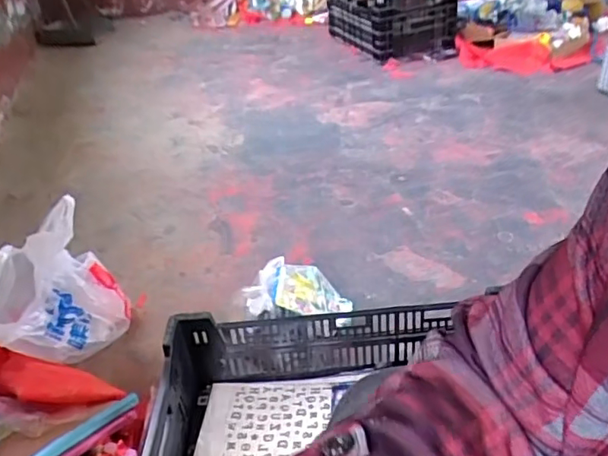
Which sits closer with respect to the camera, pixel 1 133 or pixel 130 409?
pixel 130 409

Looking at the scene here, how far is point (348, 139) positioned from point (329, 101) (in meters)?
0.336

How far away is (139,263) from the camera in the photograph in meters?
1.383

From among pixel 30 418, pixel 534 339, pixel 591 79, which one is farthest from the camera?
pixel 591 79

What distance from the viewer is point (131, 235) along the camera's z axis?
59.49 inches

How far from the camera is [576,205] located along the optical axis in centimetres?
144.7

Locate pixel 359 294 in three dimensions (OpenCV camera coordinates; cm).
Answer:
(12.2, 14.5, 119.6)

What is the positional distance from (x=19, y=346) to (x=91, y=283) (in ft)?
0.633

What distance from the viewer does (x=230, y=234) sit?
143.6 centimetres

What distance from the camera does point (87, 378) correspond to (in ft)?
3.301

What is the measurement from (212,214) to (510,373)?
1.313m

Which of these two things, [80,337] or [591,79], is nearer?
[80,337]

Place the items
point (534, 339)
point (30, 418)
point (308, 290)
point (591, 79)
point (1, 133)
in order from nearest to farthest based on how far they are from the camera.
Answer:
point (534, 339)
point (30, 418)
point (308, 290)
point (591, 79)
point (1, 133)

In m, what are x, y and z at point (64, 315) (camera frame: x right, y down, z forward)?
(-0.466, 0.171, 1.095)

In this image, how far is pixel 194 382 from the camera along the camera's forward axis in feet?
3.211

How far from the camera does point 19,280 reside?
1047 mm

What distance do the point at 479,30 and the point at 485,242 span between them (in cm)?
136.7

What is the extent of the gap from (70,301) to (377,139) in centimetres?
108.9

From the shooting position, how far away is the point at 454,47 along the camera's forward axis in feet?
7.689

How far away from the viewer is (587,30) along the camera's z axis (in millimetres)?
2339

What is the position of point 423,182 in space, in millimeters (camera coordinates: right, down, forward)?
(344, -130, 1565)

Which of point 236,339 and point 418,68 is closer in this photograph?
point 236,339

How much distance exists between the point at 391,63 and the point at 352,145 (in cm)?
64.7
